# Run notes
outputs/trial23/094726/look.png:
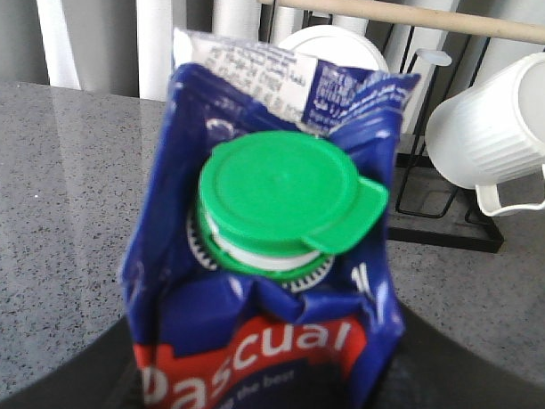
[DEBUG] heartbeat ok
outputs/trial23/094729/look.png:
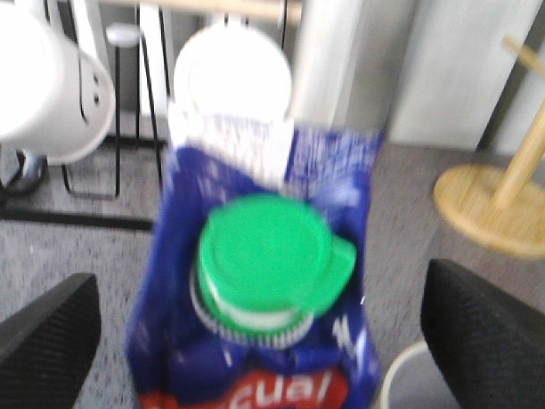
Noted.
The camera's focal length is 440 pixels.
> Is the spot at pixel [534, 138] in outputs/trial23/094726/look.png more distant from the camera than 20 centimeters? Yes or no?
yes
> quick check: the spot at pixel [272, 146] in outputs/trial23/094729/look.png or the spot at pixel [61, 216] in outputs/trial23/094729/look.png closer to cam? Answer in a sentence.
The nearer one is the spot at pixel [272, 146] in outputs/trial23/094729/look.png.
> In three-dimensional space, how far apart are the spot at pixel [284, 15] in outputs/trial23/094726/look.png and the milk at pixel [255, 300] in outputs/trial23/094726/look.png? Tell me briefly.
approx 39.3 centimeters
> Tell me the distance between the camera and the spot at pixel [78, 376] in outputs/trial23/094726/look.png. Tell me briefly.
Estimated at 6.9 centimeters.
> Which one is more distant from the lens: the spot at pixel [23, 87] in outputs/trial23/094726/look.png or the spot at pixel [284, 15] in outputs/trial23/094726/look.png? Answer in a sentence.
The spot at pixel [23, 87] in outputs/trial23/094726/look.png, it's more distant.
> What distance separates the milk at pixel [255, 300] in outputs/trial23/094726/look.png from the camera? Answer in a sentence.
It's roughly 7.5 centimeters from the lens.
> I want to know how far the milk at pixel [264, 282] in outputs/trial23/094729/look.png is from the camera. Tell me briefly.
9.6 centimeters from the camera.
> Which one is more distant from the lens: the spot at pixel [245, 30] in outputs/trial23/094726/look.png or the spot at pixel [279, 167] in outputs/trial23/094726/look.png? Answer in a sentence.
The spot at pixel [245, 30] in outputs/trial23/094726/look.png is the farther one.
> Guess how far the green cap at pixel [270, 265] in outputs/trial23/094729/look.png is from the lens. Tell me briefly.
Roughly 9.9 centimeters from the viewpoint.
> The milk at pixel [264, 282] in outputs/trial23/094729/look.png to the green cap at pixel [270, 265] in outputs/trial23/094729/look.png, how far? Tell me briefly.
Around 0.4 centimeters.
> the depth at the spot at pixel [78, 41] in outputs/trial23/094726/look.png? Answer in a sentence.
The spot at pixel [78, 41] in outputs/trial23/094726/look.png sits about 46.9 centimeters away.
